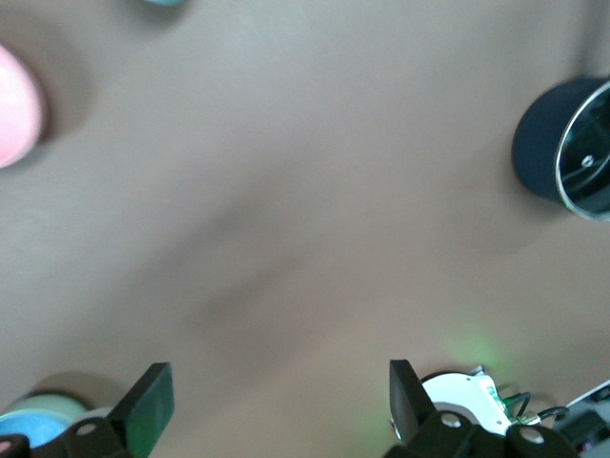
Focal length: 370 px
sensor-to-surface at (501, 385) distance: 64.5 cm
foreground pick, the surface at (281, 405) vs the dark pot at (567, 148): the dark pot at (567, 148)
camera range to the pink bowl at (14, 104): 38.3 cm
